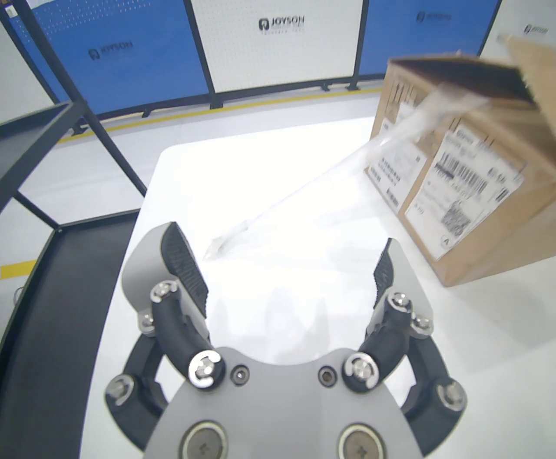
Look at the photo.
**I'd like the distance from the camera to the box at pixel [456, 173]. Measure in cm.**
18.9 centimetres

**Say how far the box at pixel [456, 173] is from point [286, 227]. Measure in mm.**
204 millimetres

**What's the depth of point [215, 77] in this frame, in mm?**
1991 millimetres

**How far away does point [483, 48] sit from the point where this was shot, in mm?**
1982 millimetres

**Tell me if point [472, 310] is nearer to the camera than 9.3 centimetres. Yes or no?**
no

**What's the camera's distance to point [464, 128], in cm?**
17.2 centimetres

